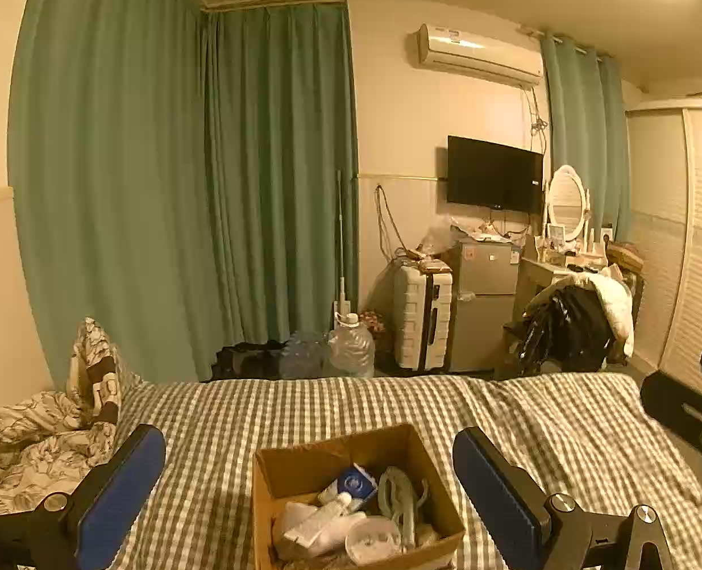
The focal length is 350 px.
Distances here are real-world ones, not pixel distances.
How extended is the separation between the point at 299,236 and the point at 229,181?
585 mm

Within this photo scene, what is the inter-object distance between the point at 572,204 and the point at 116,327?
278.2 cm

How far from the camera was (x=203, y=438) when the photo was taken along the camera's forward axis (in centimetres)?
52.9

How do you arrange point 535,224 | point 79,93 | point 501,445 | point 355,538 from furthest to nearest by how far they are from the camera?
point 535,224, point 79,93, point 501,445, point 355,538

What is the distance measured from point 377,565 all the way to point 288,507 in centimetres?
16.2

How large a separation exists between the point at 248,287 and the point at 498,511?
233.0cm

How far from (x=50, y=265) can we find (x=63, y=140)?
0.365 metres

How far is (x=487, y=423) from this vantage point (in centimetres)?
58.4

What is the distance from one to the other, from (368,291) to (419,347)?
22.15 inches

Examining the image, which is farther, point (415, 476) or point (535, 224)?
point (535, 224)

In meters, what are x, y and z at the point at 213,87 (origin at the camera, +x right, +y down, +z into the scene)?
(-0.828, -1.308, 1.877)

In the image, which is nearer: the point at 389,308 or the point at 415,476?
the point at 415,476

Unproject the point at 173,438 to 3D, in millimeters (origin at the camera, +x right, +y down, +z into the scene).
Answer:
(-314, 270, 522)

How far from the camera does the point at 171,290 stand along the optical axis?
1.434 m

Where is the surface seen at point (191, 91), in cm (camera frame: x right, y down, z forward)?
(-88.8, -118.3, 168.9)

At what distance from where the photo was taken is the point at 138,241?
3.778 ft

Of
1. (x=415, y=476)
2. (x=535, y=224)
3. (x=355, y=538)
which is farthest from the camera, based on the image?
(x=535, y=224)

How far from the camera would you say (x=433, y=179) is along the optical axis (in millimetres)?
2170

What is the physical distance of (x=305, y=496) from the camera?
43.5 centimetres

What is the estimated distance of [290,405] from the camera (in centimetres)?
63.2

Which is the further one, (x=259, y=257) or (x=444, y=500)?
(x=259, y=257)

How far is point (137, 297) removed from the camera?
113.4cm

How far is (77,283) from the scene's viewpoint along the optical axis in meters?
0.791
